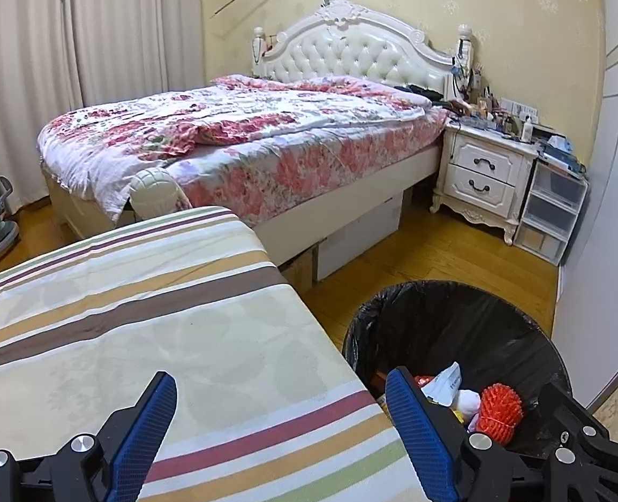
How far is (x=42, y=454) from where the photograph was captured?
4.95 inches

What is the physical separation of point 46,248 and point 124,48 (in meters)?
1.847

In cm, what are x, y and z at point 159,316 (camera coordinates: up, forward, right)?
(-5.1, 24.2, -12.0)

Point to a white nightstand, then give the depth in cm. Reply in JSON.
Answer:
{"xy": [484, 172], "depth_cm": 156.3}

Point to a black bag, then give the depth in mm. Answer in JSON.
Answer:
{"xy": [512, 327], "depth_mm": 363}

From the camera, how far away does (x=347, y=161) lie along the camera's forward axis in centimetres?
103.9

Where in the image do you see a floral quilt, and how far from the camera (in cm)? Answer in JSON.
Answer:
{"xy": [254, 145], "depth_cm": 76.7}

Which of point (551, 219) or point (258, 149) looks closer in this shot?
point (258, 149)

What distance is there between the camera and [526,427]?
271 mm

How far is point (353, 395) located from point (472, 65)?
7.175 ft

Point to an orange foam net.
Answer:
[497,407]

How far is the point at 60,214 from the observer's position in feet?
5.653

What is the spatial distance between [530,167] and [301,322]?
5.580ft

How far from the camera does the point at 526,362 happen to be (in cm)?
32.8

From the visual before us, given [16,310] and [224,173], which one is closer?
[16,310]

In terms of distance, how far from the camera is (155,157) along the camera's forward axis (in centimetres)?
62.7

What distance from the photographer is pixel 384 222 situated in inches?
60.08

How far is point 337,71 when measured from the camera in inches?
87.44

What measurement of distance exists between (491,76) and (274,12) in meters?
1.904

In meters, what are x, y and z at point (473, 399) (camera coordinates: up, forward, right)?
(-0.175, 0.340, 0.209)

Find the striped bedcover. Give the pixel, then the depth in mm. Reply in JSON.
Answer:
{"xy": [88, 359], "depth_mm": 197}

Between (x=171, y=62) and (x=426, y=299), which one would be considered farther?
(x=171, y=62)
